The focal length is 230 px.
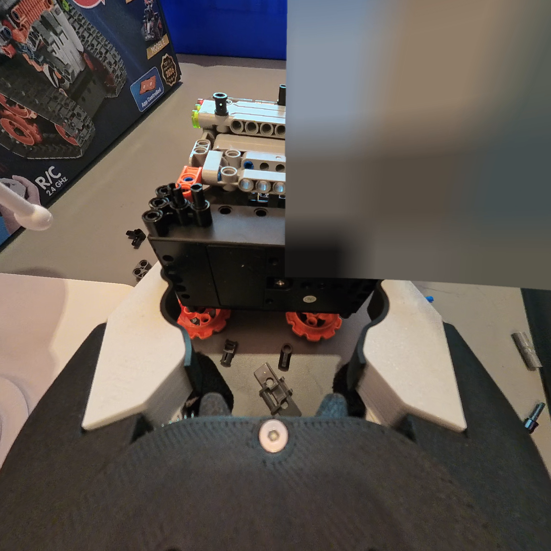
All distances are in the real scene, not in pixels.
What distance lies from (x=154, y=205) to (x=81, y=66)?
23.5 centimetres

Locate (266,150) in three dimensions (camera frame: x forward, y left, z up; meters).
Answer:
(0.119, 0.005, 0.064)

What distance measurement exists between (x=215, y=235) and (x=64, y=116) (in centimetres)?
23.7

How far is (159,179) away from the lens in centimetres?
23.9

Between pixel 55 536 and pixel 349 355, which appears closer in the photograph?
pixel 55 536

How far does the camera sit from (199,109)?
12.3cm

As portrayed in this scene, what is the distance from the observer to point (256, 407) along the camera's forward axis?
0.488ft

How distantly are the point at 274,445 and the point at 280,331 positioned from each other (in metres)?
0.120

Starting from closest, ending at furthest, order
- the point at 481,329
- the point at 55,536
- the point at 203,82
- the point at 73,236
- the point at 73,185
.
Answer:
1. the point at 55,536
2. the point at 481,329
3. the point at 73,236
4. the point at 73,185
5. the point at 203,82

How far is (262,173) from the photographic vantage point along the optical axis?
107mm

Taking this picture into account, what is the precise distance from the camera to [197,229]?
95 millimetres

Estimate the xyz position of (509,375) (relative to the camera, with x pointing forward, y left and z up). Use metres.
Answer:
(0.161, -0.163, -0.069)

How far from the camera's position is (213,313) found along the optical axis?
0.161 m

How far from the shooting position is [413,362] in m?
0.069

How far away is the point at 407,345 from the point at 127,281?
0.198 m

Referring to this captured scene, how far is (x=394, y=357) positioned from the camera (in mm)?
70

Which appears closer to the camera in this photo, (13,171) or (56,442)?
(56,442)

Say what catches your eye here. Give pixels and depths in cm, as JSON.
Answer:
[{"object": "printed product box", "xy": [75, 89], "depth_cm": 20.9}, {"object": "black base block", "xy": [238, 268], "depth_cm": 10.6}]
